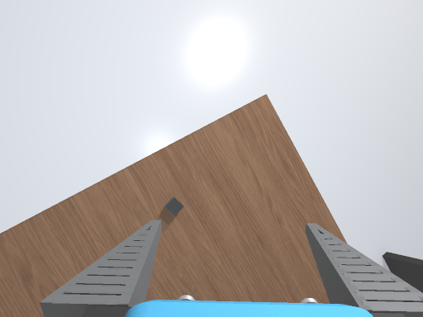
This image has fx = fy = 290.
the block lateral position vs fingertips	Left: 0.07 metres
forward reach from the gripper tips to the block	0.23 metres
